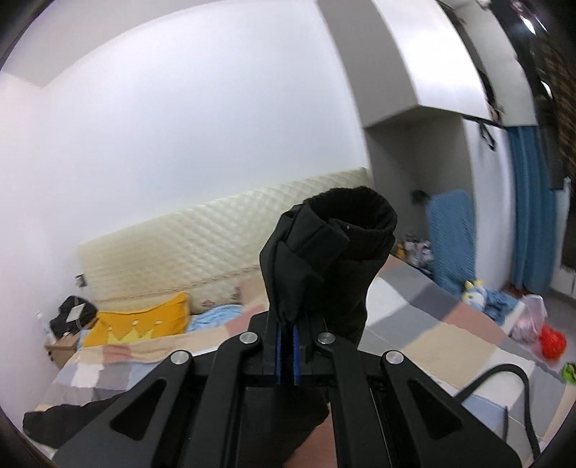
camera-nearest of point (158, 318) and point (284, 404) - point (284, 404)
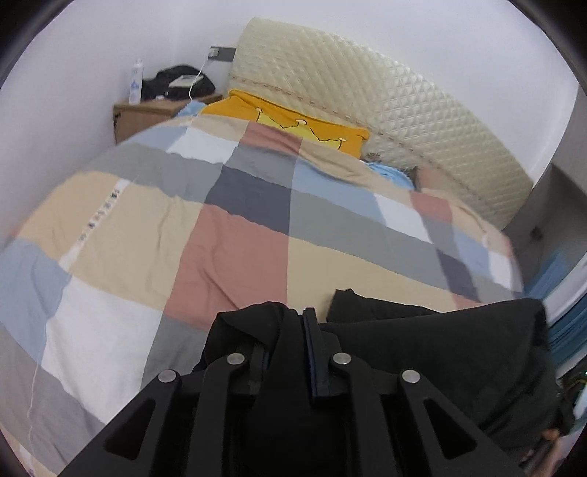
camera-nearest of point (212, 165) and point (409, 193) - point (212, 165)
